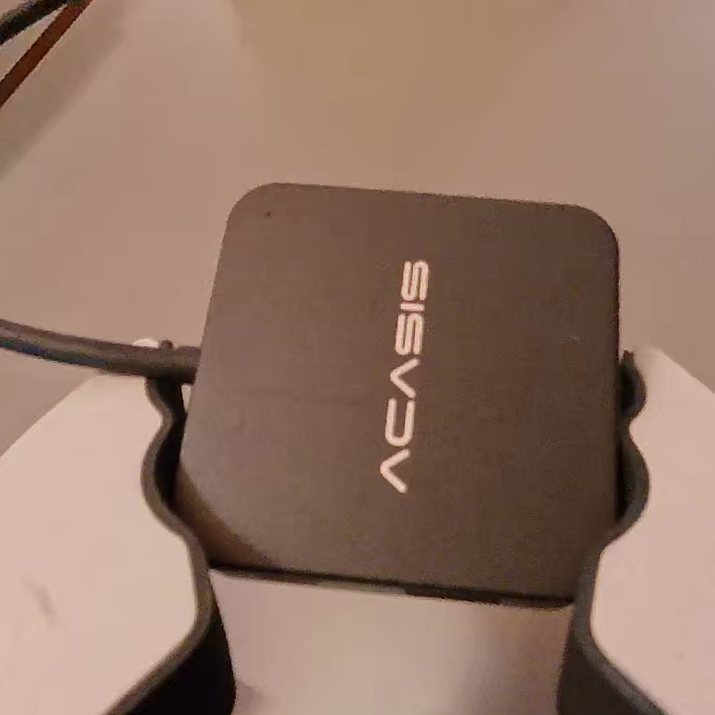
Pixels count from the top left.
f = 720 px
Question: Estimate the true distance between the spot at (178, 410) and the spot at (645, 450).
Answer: The direct distance between the spot at (178, 410) and the spot at (645, 450) works out to 0.072 meters.

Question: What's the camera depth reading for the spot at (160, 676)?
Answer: The camera is separated from the spot at (160, 676) by 0.067 meters.

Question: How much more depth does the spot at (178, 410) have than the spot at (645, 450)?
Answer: The extra depth of the spot at (178, 410) over the spot at (645, 450) is 0.024 meters.

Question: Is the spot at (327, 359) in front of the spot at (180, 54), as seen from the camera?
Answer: yes

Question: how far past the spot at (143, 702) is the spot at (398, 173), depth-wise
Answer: Subtracting the depth of the spot at (143, 702) from that of the spot at (398, 173) gives 0.258 meters.

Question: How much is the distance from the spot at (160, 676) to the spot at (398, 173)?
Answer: The straight-line distance between the spot at (160, 676) and the spot at (398, 173) is 0.281 meters.

